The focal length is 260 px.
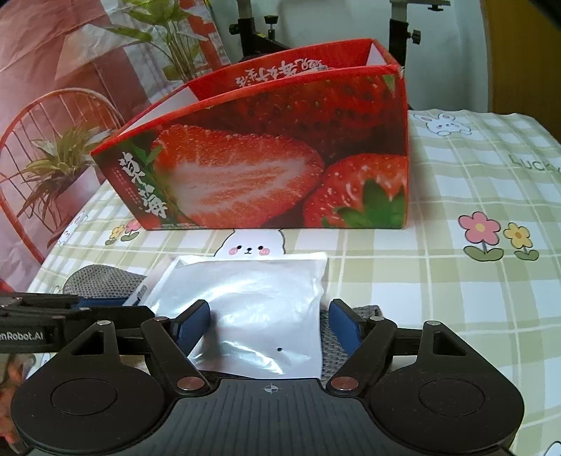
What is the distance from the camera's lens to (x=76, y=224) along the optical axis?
45.5 cm

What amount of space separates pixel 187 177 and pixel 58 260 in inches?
14.92

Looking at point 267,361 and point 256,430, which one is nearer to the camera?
point 256,430

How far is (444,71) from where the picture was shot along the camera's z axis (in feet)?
2.43

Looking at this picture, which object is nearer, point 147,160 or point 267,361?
point 267,361

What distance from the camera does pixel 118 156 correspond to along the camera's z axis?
22.5cm

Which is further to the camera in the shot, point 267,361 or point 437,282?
point 437,282

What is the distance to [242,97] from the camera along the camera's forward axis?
15.0 centimetres

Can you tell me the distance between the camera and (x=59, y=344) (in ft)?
0.33

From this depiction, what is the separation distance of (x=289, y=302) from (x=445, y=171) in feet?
0.72

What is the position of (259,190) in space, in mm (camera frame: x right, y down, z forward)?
(-7, -44, 211)

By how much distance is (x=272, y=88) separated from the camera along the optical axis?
0.459ft

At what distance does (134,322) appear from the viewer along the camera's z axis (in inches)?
6.18

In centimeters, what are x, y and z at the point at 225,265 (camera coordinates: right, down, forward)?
(-2.9, 1.4, 18.0)

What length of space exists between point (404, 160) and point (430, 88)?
1144 millimetres

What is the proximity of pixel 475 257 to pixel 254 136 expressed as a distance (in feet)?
0.62

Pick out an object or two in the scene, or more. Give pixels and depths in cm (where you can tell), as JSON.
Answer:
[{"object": "grey cloth", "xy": [98, 276], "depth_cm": 22.1}, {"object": "strawberry box", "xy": [280, 158], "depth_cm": 18.0}, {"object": "table", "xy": [455, 301], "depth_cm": 14.0}, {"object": "red wire chair", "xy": [22, 120]}]

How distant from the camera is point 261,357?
13.1cm
